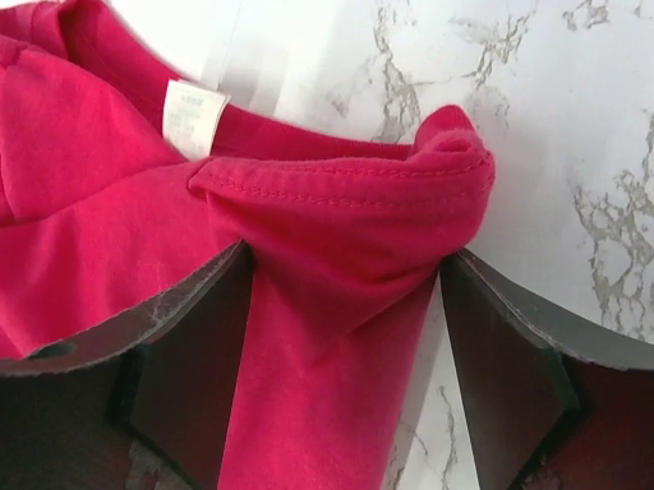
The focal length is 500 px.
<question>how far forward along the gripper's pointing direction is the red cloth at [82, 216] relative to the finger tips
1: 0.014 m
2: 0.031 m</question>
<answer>2: 0.031 m</answer>
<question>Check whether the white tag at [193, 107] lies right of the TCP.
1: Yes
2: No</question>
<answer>2: No</answer>
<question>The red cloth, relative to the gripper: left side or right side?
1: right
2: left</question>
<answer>2: left</answer>
